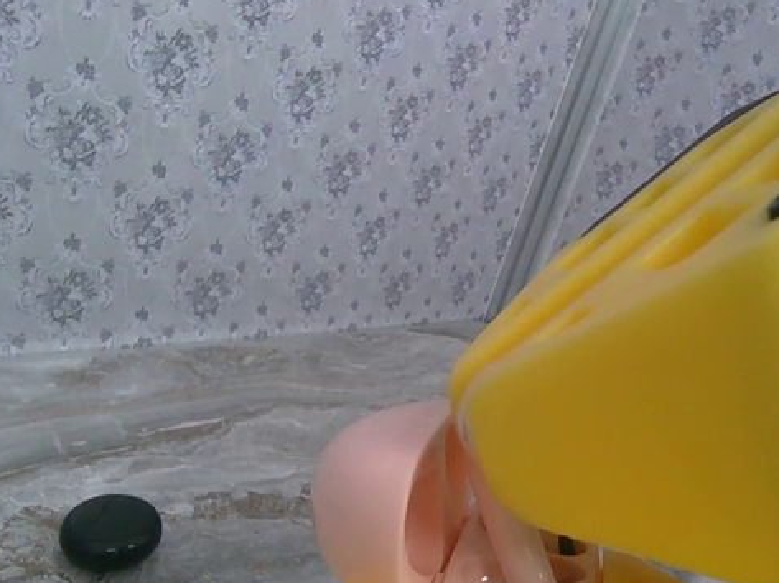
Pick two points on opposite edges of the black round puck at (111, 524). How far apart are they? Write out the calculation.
Actual size ≈ 4.5 cm
Edge pixels: (111, 494), (111, 572)
Size in the image = 572 - 494 = 78 px
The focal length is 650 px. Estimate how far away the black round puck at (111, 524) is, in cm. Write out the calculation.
Depth = focal length × actual size / size in the image = 650 × 4.5 / 78 = 37.5 cm
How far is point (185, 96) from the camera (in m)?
0.491
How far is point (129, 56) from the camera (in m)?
0.451
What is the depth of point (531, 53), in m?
0.730
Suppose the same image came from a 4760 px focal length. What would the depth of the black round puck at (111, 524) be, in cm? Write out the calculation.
Depth = focal length × actual size / size in the image = 4760 × 4.5 / 78 = 274.6 cm
